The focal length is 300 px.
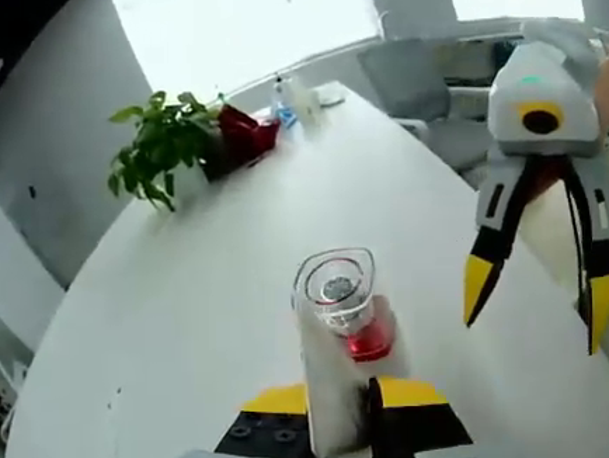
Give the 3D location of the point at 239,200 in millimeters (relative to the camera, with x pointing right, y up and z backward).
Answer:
(-156, 69, -697)

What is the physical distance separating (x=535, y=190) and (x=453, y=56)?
2.362m

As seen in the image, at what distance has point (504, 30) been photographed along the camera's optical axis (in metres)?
1.761

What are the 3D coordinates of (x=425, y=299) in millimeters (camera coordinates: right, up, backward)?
(127, -74, -289)

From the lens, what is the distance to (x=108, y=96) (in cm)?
187.3

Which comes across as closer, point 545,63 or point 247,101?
point 545,63

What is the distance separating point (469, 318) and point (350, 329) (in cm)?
9.8

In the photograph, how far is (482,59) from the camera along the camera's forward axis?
182.4 cm

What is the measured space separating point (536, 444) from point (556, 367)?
0.238ft

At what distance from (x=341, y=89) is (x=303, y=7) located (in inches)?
41.90

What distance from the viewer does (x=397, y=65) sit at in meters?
1.418

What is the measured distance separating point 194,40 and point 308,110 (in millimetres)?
1526

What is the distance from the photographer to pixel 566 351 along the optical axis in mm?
169

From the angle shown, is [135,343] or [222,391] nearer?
[222,391]

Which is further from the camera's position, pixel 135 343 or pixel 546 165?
pixel 135 343

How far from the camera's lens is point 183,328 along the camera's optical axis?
1.347 feet

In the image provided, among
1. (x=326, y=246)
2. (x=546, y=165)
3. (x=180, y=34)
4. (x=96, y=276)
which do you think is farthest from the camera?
(x=180, y=34)

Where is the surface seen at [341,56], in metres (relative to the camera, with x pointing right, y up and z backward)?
(0.254, 1.303, -1.972)

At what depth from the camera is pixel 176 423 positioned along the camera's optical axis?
27.8 centimetres

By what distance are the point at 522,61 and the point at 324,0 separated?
89.41 inches

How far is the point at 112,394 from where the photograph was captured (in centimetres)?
35.1

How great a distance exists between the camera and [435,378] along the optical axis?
0.219 m

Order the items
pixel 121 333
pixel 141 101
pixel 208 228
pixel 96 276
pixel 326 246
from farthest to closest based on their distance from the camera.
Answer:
pixel 141 101
pixel 96 276
pixel 208 228
pixel 121 333
pixel 326 246
